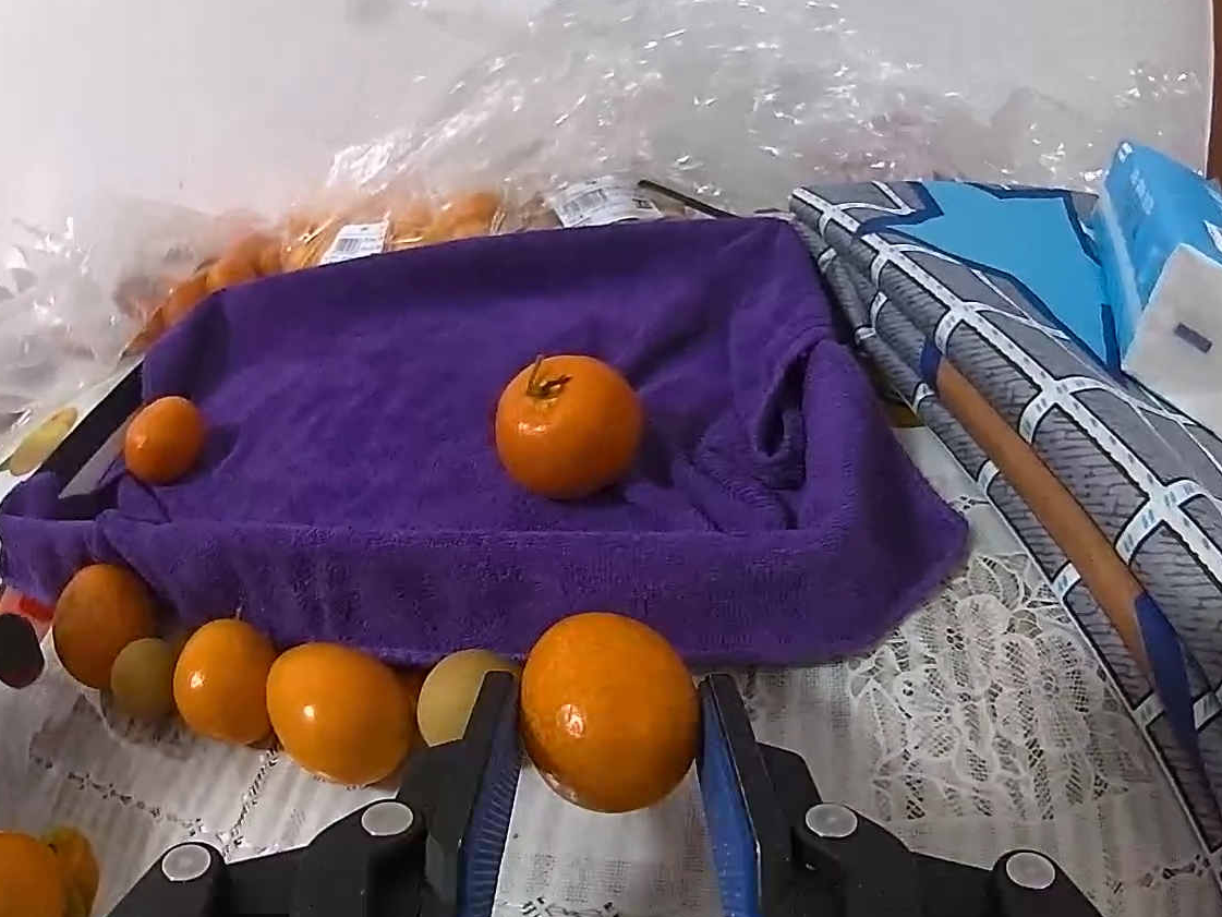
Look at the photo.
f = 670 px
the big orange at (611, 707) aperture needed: 2.9cm
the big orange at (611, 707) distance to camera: 10.1cm
